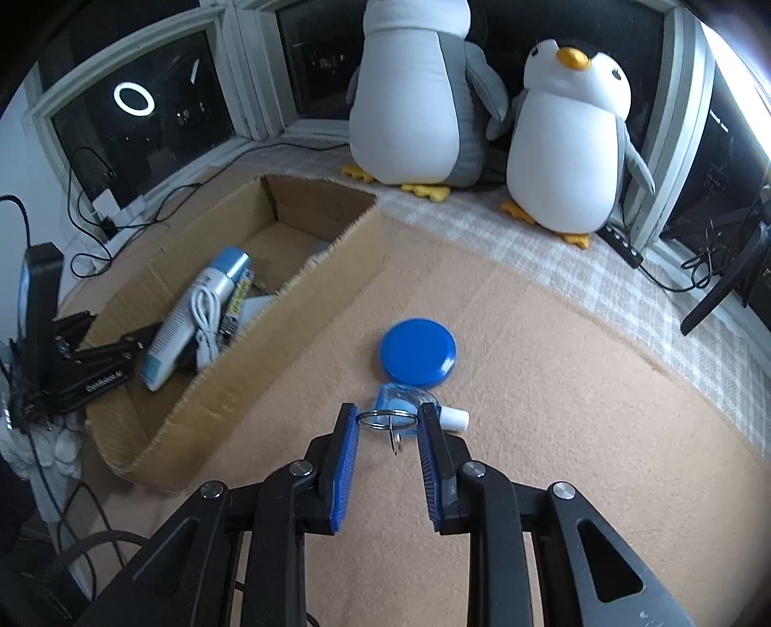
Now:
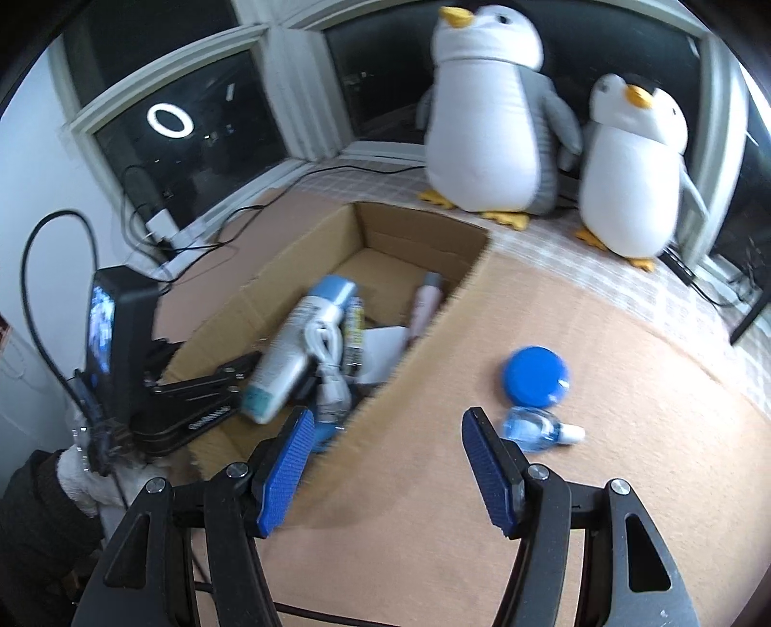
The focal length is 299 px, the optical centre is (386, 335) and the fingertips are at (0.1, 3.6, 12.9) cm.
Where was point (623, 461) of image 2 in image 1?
[526, 457]
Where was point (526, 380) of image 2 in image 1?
[404, 355]
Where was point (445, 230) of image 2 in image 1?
[337, 198]
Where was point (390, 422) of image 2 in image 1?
[257, 391]
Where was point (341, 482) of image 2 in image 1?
[209, 449]
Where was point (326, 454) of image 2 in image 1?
[173, 414]
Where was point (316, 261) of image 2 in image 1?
[223, 234]
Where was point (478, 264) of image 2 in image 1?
[350, 228]
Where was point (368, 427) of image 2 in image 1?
[224, 393]
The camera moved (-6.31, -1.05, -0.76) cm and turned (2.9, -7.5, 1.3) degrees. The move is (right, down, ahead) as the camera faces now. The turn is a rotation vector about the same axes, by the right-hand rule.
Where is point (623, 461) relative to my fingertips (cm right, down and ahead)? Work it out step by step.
Same point in image 1: (526, 457)
Lens distortion: too large to triangulate
Estimated depth ~ 14.8 cm
Right of the camera ~ 16.9 cm
Down from the camera ~ 9.0 cm
Offset = (right, down, depth) - fingertips = (16.9, 9.0, 14.8) - (0.1, 3.6, 12.9) = (16.8, 5.4, 1.9) cm
Between the fingers? no
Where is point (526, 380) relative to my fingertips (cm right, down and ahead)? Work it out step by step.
Same point in image 1: (404, 355)
Lens distortion: too large to triangulate
Estimated depth ~ 19.3 cm
Right of the camera ~ 9.9 cm
Down from the camera ~ 3.2 cm
Offset = (right, down, depth) - fingertips = (9.9, 3.2, 19.3) - (0.1, 3.6, 12.9) = (9.8, -0.4, 6.4) cm
Between the fingers? no
